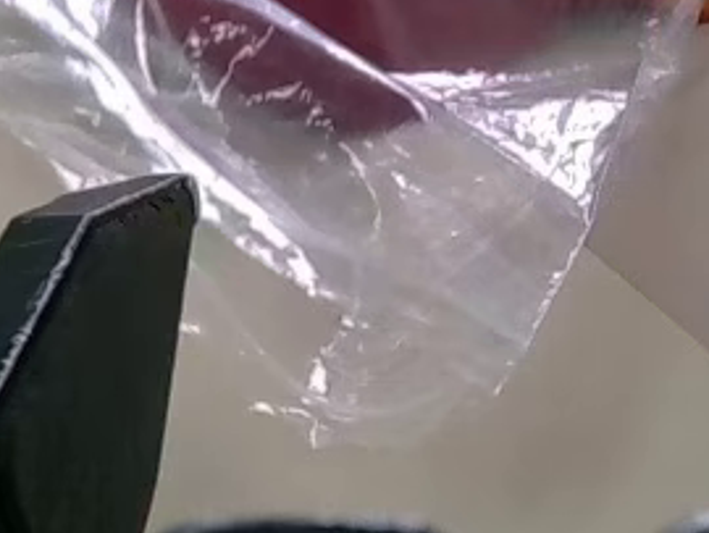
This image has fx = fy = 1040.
- depth offset pixel <594, 492> relative to pixel <11, 363>: 16.7 centimetres
- Euclidean pixel <508, 40>–pixel <11, 363>: 27.9 centimetres
- depth to pixel <502, 14>: 32.1 centimetres
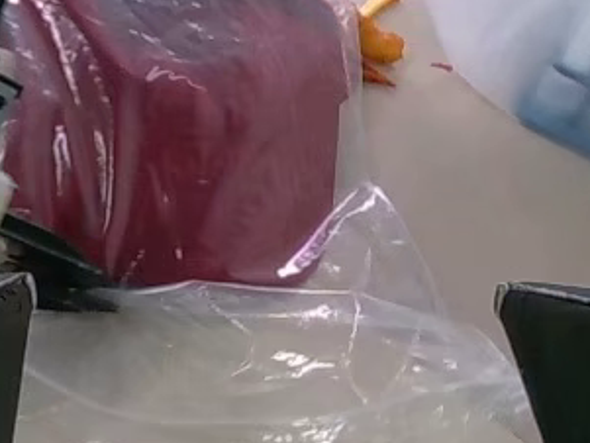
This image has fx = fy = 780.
- depth offset pixel <504, 267> relative to the bag seen at <261, 404>: 11.0 centimetres
- Euclidean the cap seen at <163, 91>–the bag seen at <261, 404>: 12.0 centimetres
- depth to the cap seen at <163, 91>: 28.7 centimetres
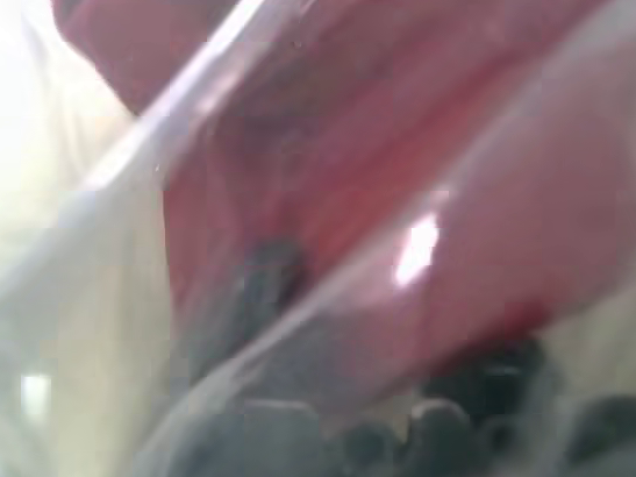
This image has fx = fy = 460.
- Euclidean pixel <452, 348>–pixel <613, 186>: 4.5 centimetres
- depth to pixel <613, 186>: 9.0 centimetres
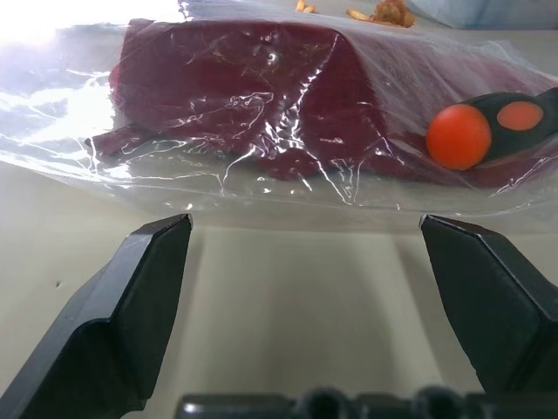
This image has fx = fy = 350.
- Euclidean the dark red fabric cap seen at <253, 113>–pixel <129, 183>: 4.9 centimetres
- depth to the pale beige table seen at <297, 298>: 10.8 centimetres
